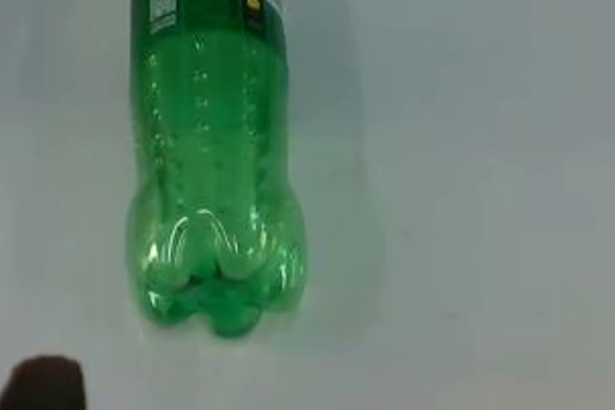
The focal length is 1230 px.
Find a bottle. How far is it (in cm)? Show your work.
Location: (216, 224)
Opposite edges: (132, 84), (286, 76)
Apparent span = √((286 − 132)² + (84 − 76)²) = 154 px
Physical span ≈ 5.7 cm
Depth = focal length × physical span ÷ apparent span = 1230 × 5.7 ÷ 154 = 45.5 cm
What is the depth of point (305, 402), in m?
0.42
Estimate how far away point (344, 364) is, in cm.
42.6
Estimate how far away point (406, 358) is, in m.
0.43
